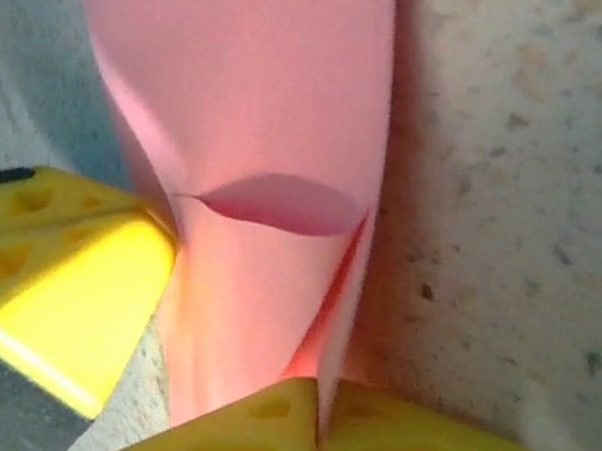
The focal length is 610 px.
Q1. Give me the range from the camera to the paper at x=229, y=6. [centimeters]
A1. 9.6

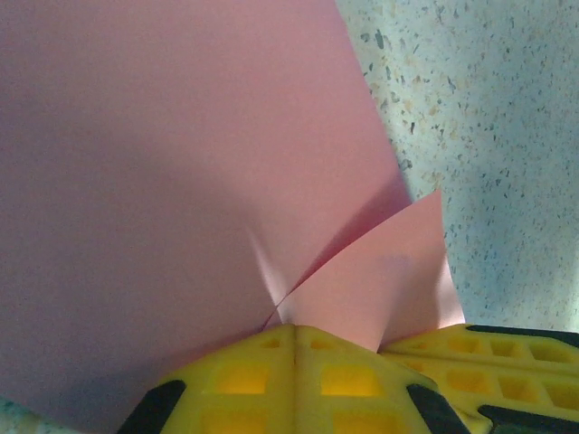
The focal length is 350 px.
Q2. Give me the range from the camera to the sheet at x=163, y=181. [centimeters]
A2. 6.8

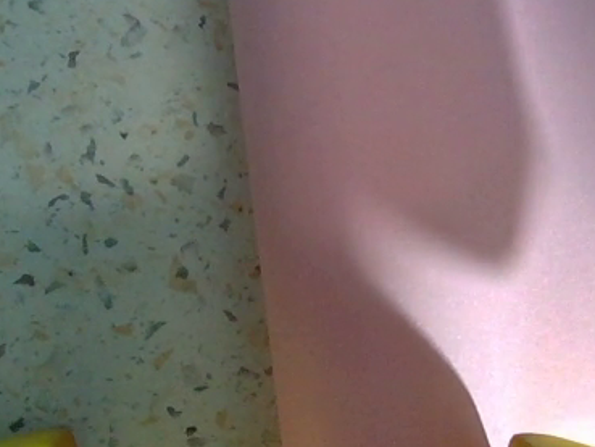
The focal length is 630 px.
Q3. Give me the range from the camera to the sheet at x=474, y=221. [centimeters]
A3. 10.1

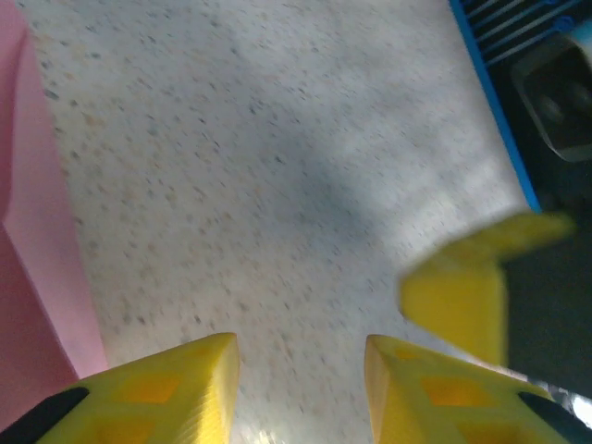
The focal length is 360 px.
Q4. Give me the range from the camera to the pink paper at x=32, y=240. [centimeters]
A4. 12.7

